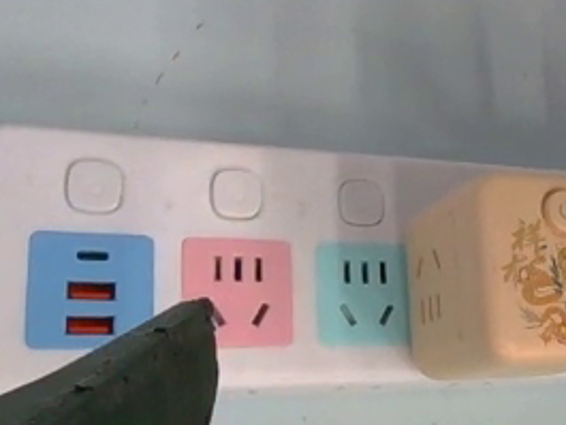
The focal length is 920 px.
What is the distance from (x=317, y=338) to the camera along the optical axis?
0.968 feet

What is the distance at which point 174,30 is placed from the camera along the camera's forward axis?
346 mm

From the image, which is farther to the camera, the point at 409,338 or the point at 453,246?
the point at 409,338

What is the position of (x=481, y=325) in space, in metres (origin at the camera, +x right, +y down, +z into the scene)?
(0.055, 0.031, 0.250)

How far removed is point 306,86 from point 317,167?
0.171 ft

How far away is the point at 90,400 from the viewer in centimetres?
11.0

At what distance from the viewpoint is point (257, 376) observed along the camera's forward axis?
28.8 centimetres

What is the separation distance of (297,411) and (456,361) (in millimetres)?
70

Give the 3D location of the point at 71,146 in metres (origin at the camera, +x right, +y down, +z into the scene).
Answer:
(-0.060, -0.020, 0.293)

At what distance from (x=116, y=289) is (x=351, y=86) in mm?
126

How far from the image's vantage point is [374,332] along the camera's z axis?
0.300 meters

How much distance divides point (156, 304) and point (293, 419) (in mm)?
66

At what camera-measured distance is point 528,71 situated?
382mm

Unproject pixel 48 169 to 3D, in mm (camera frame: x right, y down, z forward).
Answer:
(-66, -12, 290)

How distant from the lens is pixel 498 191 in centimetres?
25.8

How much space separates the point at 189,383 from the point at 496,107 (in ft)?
0.857

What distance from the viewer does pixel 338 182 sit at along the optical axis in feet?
1.023

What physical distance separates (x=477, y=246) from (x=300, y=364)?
2.81 inches

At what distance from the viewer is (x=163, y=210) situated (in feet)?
0.966
